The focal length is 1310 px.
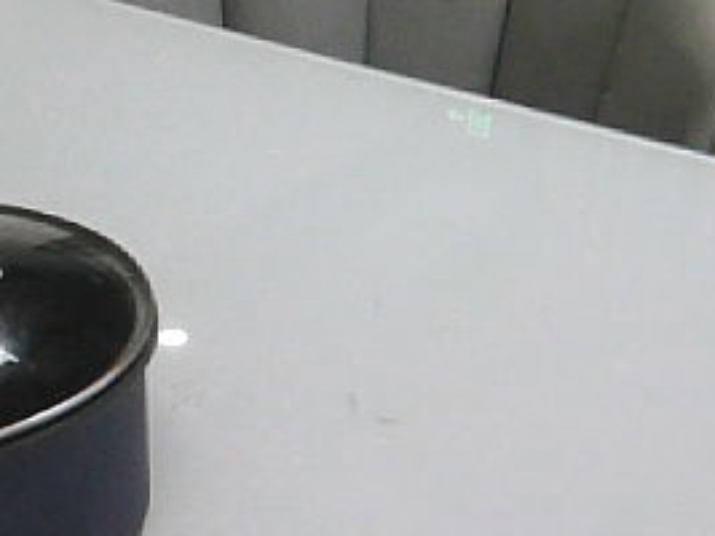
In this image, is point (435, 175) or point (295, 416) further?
point (435, 175)

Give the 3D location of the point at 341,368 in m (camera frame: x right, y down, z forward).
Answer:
(-0.007, 0.046, 0.605)

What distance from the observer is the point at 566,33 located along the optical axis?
45.40 inches

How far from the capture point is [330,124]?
0.871 m

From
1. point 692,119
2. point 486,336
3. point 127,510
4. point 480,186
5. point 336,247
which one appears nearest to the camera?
point 127,510

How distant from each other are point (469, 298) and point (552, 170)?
0.181 metres

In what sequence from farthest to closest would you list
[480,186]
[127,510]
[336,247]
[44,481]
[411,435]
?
[480,186] → [336,247] → [411,435] → [127,510] → [44,481]

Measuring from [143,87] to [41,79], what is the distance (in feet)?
0.215

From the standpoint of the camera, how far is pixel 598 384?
59.9 centimetres

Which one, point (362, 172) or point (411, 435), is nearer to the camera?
point (411, 435)

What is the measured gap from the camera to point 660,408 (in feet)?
1.910

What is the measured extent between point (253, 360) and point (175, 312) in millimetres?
59

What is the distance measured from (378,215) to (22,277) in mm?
306

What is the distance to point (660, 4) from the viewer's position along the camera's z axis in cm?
105.9

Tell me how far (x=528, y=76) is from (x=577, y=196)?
42.7cm

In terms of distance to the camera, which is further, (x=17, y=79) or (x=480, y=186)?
(x=17, y=79)

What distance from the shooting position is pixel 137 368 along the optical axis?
446 millimetres

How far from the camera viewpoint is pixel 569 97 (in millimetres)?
1159

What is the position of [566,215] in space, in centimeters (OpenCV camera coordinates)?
(12.2, -3.1, 76.0)

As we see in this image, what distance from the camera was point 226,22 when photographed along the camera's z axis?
3.996ft

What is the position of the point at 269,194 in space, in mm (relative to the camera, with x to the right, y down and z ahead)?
(-50, -42, 772)

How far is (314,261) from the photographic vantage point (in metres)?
0.699

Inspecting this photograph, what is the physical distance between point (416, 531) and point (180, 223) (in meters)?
0.290
